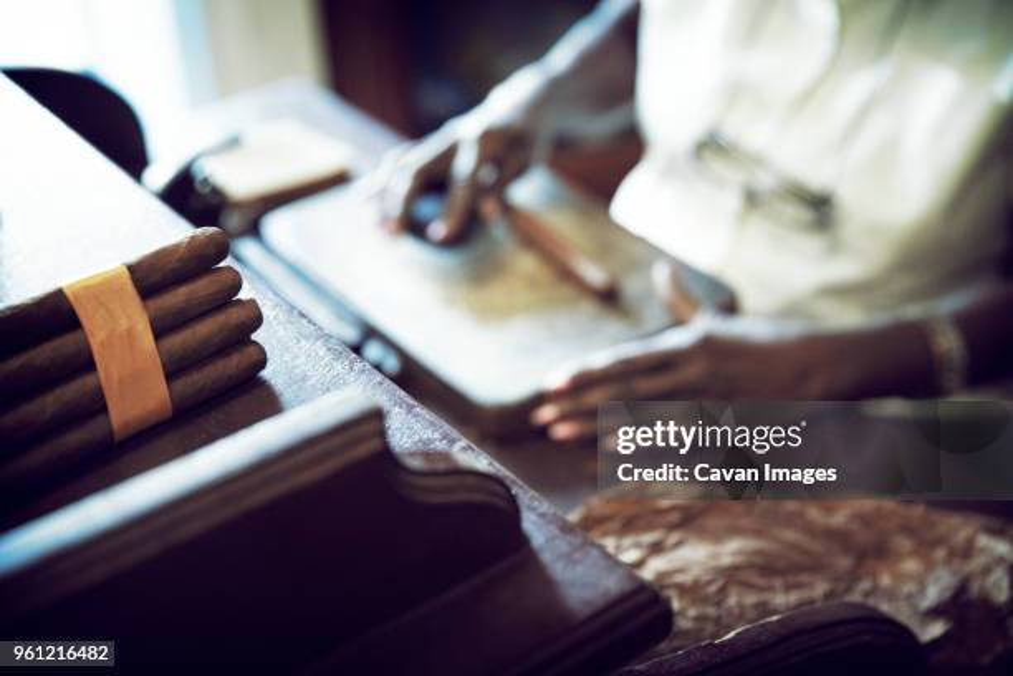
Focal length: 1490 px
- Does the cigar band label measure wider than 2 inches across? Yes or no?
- No
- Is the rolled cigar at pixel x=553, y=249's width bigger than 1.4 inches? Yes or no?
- No
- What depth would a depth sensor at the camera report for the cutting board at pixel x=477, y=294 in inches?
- The camera is 41.6 inches from the cutting board at pixel x=477, y=294.
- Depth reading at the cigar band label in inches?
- Maybe 27.1 inches.
